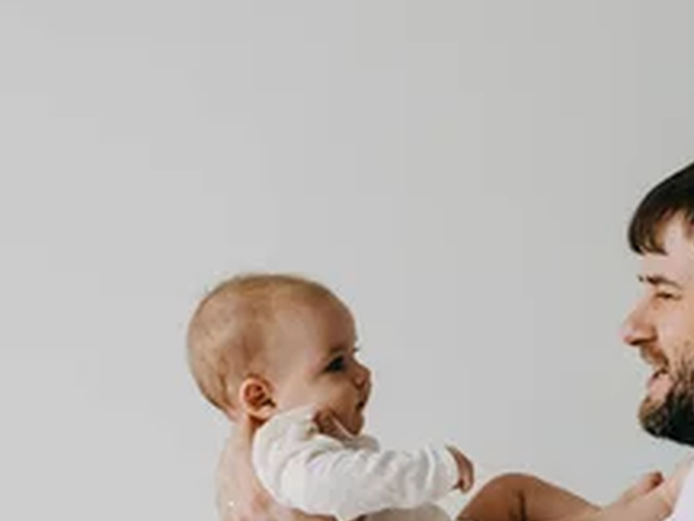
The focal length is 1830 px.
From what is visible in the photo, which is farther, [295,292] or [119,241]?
[119,241]

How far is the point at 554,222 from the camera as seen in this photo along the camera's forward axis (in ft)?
7.98

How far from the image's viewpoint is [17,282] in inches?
99.7

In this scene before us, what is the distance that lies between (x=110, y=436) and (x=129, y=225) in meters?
0.29

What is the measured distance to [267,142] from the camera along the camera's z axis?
2502mm

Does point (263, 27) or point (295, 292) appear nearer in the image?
point (295, 292)

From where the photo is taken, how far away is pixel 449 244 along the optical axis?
244cm

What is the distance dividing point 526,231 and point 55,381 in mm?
664

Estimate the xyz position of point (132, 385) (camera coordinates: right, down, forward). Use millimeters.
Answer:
(-286, 168, 2497)

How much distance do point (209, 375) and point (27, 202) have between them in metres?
0.75

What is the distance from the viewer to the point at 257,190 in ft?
8.19

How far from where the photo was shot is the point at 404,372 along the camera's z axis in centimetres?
242

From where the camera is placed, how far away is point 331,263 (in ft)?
8.06

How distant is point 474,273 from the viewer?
2428mm

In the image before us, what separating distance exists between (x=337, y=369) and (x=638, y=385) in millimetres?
662

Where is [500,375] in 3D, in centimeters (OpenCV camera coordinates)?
(20, 15, 240)

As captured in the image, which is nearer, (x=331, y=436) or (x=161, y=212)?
(x=331, y=436)

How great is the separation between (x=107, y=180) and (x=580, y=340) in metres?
0.68

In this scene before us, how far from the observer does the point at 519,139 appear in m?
2.45

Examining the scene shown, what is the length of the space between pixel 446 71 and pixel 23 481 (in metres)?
0.79

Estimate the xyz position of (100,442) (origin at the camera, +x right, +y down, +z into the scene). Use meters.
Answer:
(-0.33, 0.24, 2.49)
